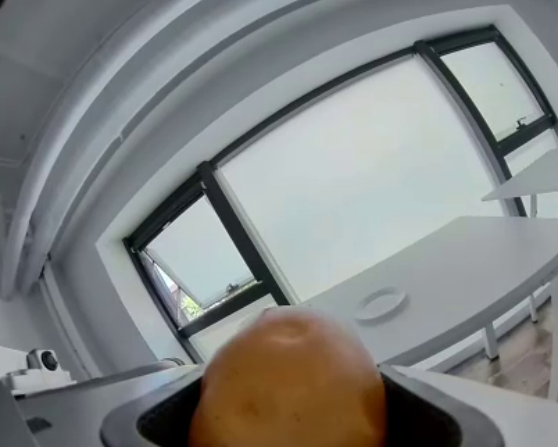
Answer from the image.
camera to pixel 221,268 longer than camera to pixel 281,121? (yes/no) Yes.
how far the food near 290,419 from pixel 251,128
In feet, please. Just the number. 5
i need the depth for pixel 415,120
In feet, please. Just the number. 4
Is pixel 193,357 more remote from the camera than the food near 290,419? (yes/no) Yes.
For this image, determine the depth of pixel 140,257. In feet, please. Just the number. 5
